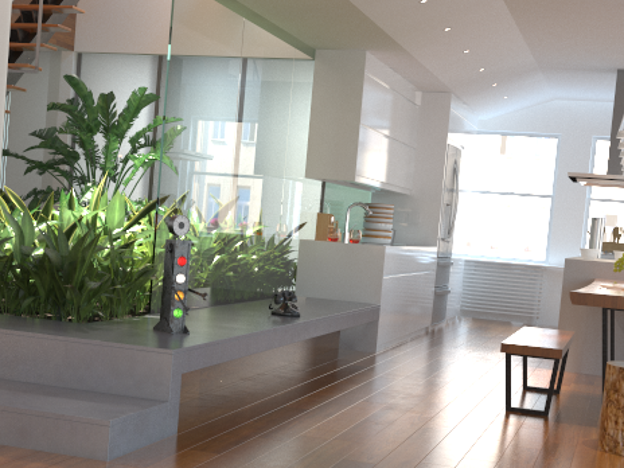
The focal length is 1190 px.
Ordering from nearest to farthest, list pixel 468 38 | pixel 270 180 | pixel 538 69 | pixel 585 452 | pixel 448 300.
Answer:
1. pixel 585 452
2. pixel 270 180
3. pixel 468 38
4. pixel 538 69
5. pixel 448 300

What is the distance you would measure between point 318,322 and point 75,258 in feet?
6.47

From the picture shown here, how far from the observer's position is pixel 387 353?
9.18m

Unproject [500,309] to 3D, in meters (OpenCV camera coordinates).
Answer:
(2.16, 0.88, 13.94)

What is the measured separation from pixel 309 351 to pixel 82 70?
3710mm

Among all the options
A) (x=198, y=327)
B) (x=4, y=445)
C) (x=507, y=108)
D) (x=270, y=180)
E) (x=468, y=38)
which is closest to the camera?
(x=4, y=445)

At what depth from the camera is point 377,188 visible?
1127cm

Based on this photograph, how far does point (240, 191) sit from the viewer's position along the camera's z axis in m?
7.79

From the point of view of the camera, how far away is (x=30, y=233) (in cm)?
604

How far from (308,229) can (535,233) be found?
5.10m

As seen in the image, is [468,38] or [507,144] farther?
[507,144]

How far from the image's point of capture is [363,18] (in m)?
7.77

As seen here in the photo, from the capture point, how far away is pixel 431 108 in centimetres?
1155

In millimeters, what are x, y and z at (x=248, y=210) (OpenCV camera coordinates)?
(-429, -156, 7987)

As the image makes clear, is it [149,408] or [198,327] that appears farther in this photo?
[198,327]

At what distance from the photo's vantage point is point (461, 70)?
10.4 m

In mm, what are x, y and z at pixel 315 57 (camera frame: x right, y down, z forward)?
(17, -1346, 9255)

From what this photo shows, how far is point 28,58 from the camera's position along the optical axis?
841 centimetres

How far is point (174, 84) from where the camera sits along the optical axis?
21.4 ft

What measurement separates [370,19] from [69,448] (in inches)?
167

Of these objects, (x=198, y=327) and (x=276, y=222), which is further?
(x=276, y=222)

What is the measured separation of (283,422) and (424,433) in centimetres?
67

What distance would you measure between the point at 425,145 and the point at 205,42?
194 inches
